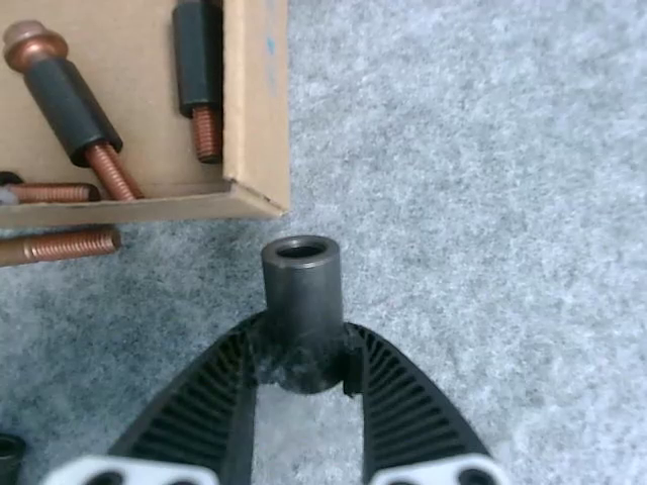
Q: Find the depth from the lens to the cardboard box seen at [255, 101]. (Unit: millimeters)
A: about 121 millimeters
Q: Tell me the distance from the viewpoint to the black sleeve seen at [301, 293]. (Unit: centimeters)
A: about 10.1 centimeters
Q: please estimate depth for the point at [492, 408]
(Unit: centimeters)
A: about 14.7 centimeters
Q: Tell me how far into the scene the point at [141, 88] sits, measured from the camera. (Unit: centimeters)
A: about 16.7 centimeters
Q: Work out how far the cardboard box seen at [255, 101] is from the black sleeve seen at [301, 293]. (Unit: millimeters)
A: about 54 millimeters
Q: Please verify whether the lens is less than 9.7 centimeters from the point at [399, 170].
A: no
